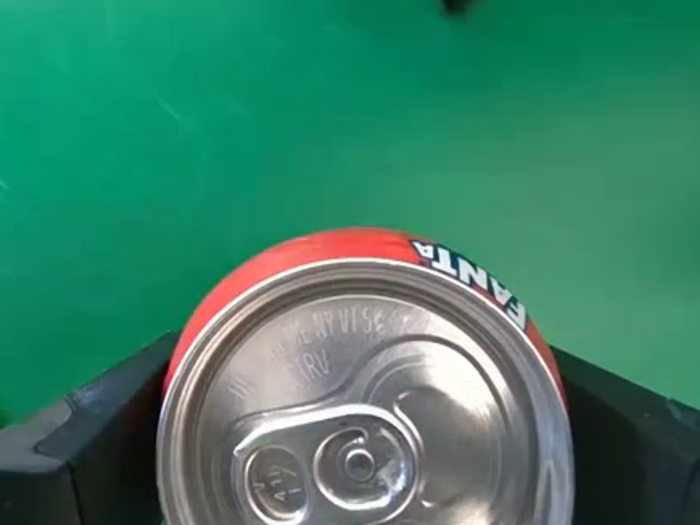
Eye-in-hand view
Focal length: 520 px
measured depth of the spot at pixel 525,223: 24.8 centimetres
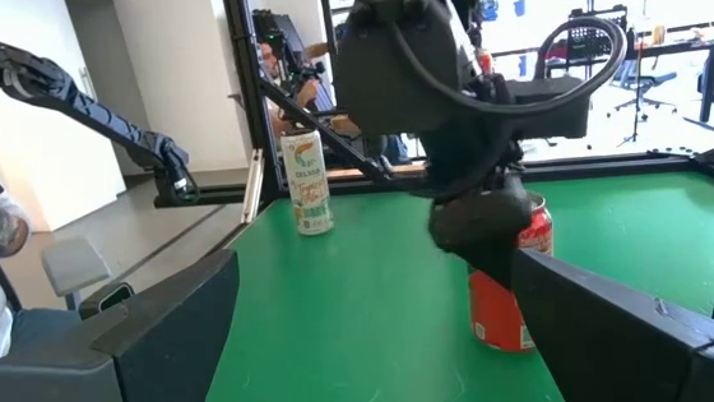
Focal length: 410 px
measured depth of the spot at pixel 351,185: 77.9 centimetres
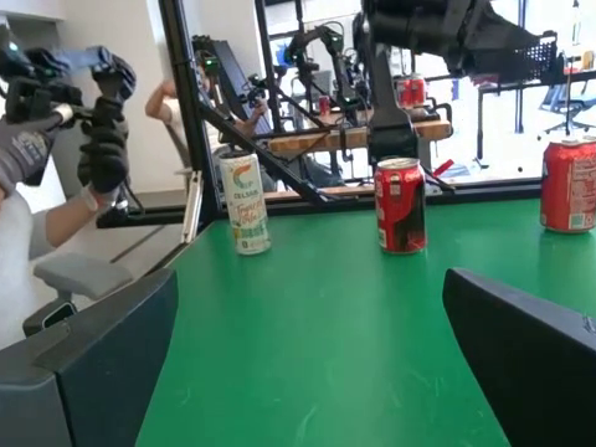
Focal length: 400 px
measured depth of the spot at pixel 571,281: 43.9 centimetres
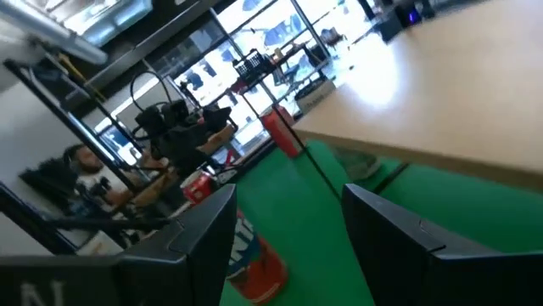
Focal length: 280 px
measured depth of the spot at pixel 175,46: 372.2 centimetres
